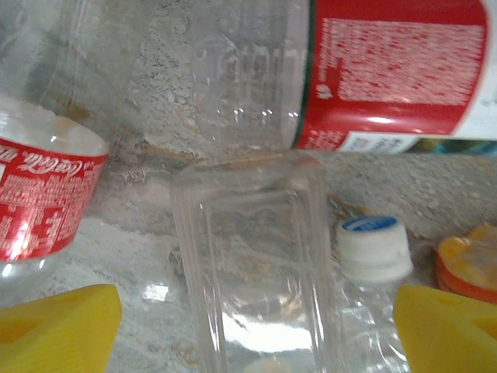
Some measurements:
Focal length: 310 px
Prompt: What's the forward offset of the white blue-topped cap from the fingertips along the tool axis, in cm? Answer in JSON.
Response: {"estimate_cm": 3.7}

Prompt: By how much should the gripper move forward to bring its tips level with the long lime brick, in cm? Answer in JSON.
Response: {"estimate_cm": null}

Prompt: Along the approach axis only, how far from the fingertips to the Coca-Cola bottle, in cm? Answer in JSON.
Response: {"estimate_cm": 2.6}

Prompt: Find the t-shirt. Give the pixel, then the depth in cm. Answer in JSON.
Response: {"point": null, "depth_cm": null}

